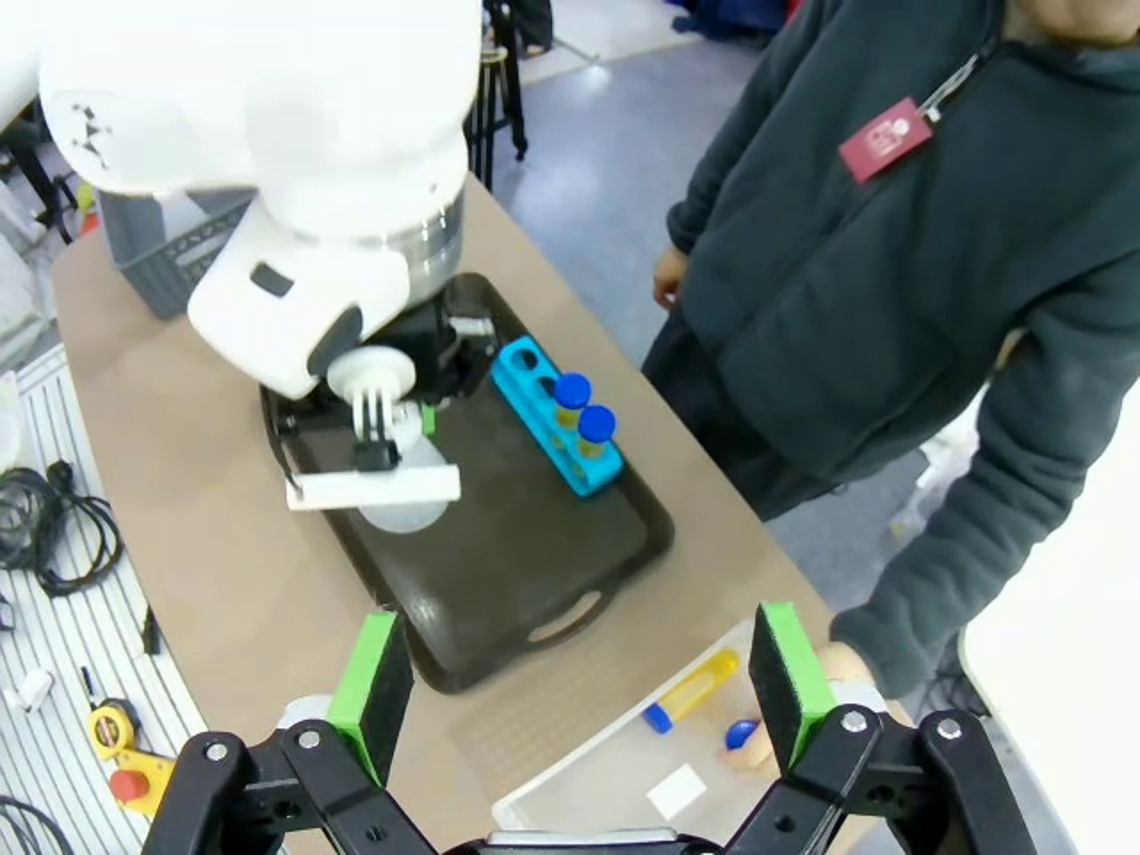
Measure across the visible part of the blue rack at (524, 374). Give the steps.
Physical span ≈ 17.4 cm
Edge pixels: (502, 348), (606, 484)
Apparent span = √((606 - 502)² + (484 - 348)²) = 171 px
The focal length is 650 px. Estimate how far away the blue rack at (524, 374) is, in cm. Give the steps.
Depth = focal length · physical span / apparent span = 650 · 17.4 / 171 = 66.1 cm
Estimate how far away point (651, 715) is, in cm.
56.0
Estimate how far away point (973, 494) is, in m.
0.46
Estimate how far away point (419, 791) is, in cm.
53.3
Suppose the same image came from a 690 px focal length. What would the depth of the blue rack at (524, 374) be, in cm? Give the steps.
Depth = focal length · physical span / apparent span = 690 · 17.4 / 171 = 70.2 cm
